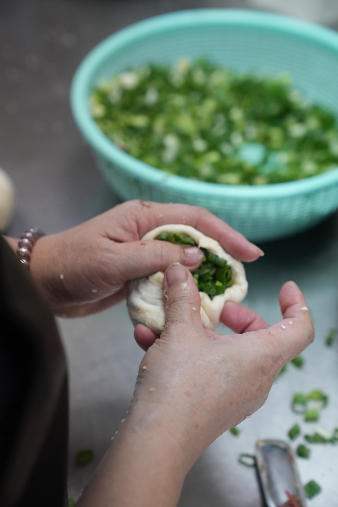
What's the depth of the white dough @ (153, 289) in this frame? Say it as you would aloud.
Four hundred millimetres
Is the gap between the camera and the spot at (219, 205) smaller than 300 millimetres? Return a boolean.
False
Distance of the beaded bracelet @ (28, 244) from the lens? Say it as you would aloud.
Four hundred twenty-three millimetres
Which has the larger depth value, the spot at (295, 249) or the spot at (288, 435)?
The spot at (295, 249)
I'd like the distance from the camera to the spot at (130, 167). Say it as you would aloud.
Four hundred eighty-eight millimetres
